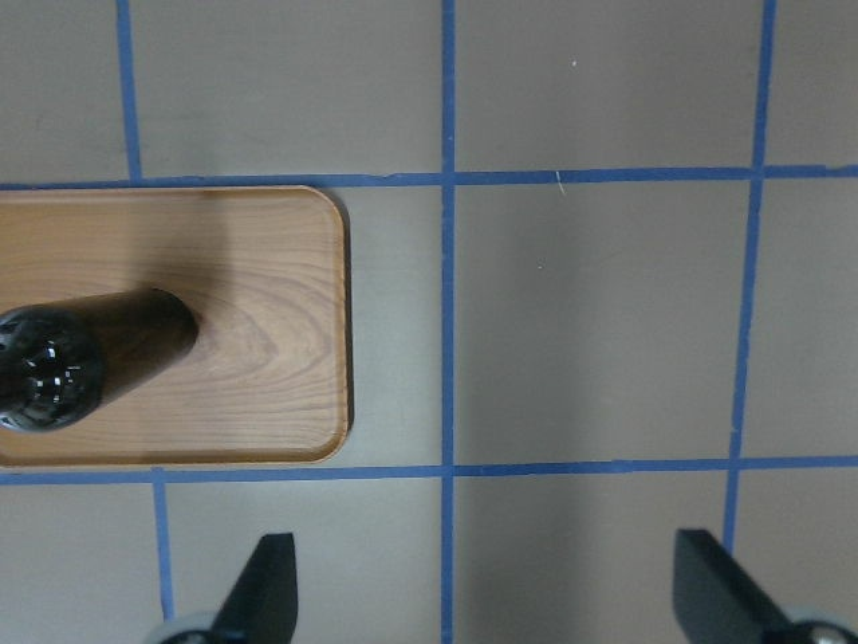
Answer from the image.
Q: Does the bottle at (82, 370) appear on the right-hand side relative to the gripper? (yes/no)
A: No
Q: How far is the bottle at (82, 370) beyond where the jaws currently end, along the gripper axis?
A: It's 18.5 centimetres.
